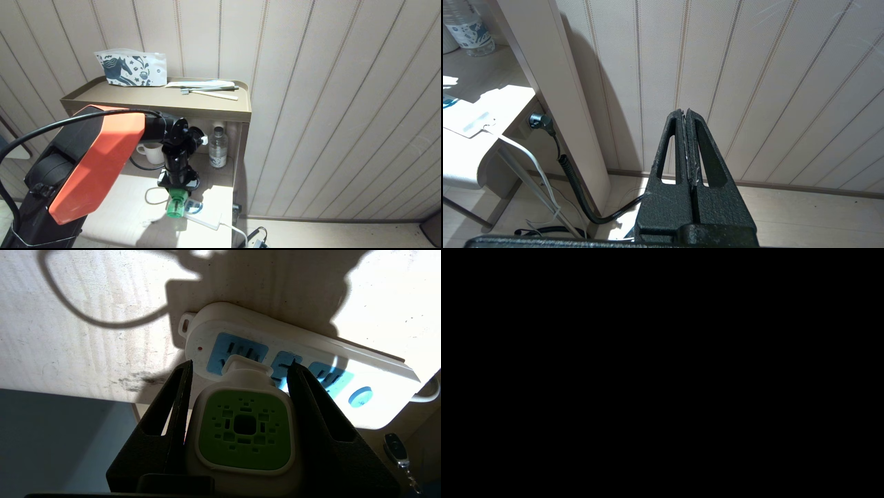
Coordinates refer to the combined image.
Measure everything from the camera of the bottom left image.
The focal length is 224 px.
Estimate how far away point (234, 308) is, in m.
0.147
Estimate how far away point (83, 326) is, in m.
0.179
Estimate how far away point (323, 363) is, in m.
0.154
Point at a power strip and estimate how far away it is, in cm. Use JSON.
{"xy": [227, 317], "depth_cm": 14.1}
